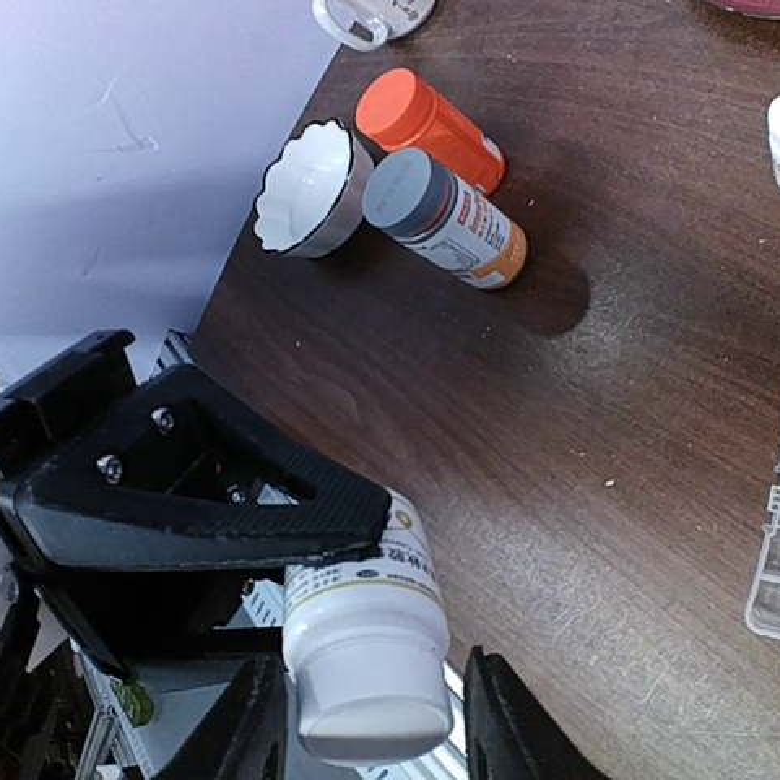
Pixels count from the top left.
(1) Okay, so there's the orange bottle at (x=402, y=112). Is the white bottle at (x=366, y=637) farther from the camera than that, or closer?
Solution: Closer
(2) If I nudge the gripper to the left, will it move toward the orange bottle at (x=402, y=112)? Reply YES or NO.
Solution: NO
(3) From the white bottle at (x=366, y=637), is the orange bottle at (x=402, y=112) down or up in the frame?
Solution: Up
